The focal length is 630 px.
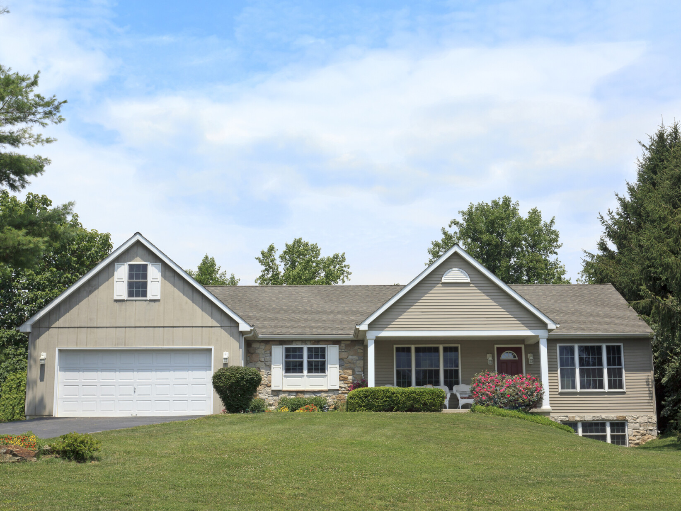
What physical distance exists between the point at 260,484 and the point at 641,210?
2769cm

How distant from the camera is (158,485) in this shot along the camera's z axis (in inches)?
403

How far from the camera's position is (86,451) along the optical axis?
11842mm

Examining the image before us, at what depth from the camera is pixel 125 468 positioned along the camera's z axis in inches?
451

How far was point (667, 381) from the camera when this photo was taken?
23872mm

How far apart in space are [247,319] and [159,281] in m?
3.91

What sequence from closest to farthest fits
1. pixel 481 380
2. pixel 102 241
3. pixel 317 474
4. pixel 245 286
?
pixel 317 474, pixel 481 380, pixel 245 286, pixel 102 241

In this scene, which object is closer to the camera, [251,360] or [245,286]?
[251,360]

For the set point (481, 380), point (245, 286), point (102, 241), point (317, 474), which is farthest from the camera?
point (102, 241)

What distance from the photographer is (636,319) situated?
78.9ft

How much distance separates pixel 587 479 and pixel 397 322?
11268 mm

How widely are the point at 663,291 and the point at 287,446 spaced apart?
1975 centimetres

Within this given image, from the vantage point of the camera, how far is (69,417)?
2182cm

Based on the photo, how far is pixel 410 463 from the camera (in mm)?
12232

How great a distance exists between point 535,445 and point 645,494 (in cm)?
457

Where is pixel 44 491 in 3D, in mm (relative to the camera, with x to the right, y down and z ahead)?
(-4541, 3612, 9753)

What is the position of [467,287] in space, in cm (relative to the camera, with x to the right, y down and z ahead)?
(455, 114, 2258)

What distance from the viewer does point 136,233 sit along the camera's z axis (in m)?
22.8

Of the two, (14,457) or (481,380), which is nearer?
(14,457)

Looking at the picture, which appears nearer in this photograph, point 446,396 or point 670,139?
point 446,396

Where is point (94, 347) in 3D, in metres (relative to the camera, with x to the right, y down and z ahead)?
(-8.60, 3.23, 22.23)

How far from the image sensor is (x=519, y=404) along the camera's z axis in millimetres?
21182

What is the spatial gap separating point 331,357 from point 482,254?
30.1 metres
